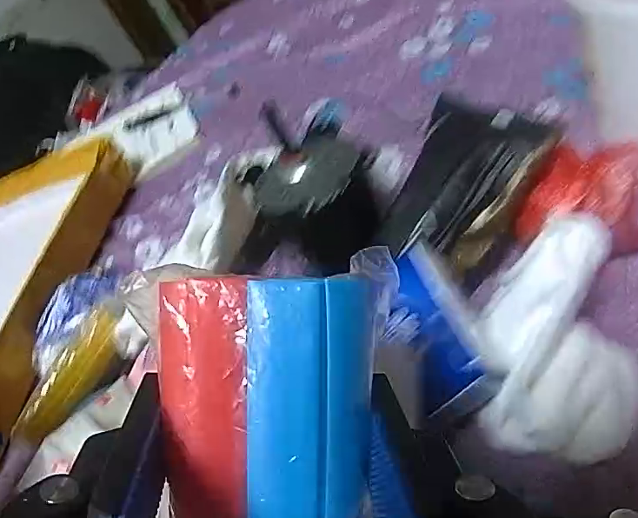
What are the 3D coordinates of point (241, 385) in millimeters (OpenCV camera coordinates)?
(-14, 24, 97)

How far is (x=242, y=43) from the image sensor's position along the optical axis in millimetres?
600

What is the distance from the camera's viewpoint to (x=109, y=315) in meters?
0.255

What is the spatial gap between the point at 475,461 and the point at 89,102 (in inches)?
52.37

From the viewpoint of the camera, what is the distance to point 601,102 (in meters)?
0.231

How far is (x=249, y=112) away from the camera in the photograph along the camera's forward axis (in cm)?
45.8

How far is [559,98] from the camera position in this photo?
29.6 centimetres

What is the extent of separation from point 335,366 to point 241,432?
0.071ft

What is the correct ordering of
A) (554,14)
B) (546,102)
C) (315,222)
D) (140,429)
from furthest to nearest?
(554,14)
(546,102)
(315,222)
(140,429)

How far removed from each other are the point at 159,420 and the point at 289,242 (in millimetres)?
142

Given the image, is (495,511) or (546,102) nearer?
(495,511)

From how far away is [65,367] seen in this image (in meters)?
0.240

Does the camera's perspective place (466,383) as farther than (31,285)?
No

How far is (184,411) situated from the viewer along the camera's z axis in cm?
9.7

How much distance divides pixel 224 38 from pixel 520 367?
2.029 ft

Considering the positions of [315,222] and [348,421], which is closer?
[348,421]

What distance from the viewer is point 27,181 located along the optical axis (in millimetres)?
481

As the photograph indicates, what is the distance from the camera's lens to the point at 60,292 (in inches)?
12.38

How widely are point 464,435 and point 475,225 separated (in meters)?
0.079

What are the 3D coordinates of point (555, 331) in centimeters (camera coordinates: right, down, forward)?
(7.2, 2.2, 14.9)

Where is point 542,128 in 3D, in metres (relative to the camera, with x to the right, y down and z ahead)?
(0.095, -0.054, 0.207)

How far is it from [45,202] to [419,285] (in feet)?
1.447

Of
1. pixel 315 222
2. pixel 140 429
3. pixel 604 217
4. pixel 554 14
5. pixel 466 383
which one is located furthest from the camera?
pixel 554 14
